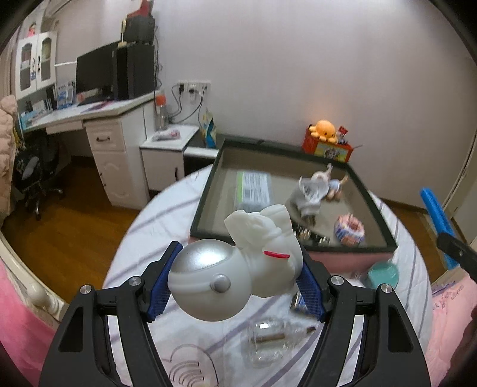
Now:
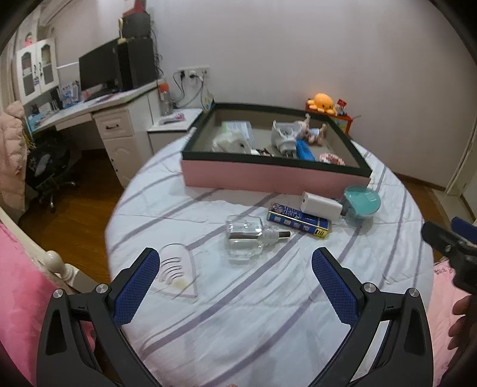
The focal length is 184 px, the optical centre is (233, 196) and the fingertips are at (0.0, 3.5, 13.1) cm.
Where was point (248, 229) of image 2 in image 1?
[273, 330]
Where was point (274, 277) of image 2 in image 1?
[298, 372]
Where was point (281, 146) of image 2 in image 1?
[304, 209]
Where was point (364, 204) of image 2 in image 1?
[385, 281]
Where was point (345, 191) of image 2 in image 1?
[369, 271]
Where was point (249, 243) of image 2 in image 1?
[275, 344]
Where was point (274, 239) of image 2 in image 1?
[300, 337]
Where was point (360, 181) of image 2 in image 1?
[384, 257]
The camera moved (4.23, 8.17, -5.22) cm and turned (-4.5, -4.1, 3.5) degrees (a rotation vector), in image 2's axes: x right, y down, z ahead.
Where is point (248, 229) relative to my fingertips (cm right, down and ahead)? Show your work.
In image 1: (273, 330)
Lens distortion: too large to triangulate
Depth by eye ≈ 20.4 cm
Right of the camera = (x - centre x) × depth / focal length = (248 - 233) × 20.4 / 184 = 1.7 cm
Down from the camera = (y - centre y) × depth / focal length = (229 - 196) × 20.4 / 184 = 3.7 cm
Offset = (right, down, depth) - fingertips = (1.7, 3.7, 20.4) - (0.0, 3.5, 13.1) = (1.7, 0.2, 7.3) cm
Would the fingertips close on that exact spot? no
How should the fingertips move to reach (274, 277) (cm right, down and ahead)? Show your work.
In image 1: (298, 372)
Lens distortion: too large to triangulate
Depth by eye ≈ 17.0 cm
Right of the camera ≈ 4.1 cm
Down from the camera ≈ 8.2 cm
Offset = (right, down, depth) - fingertips = (4.1, 8.2, 17.0) - (0.0, 3.5, 13.1) = (4.1, 4.7, 3.9) cm
Would the fingertips close on that exact spot? no
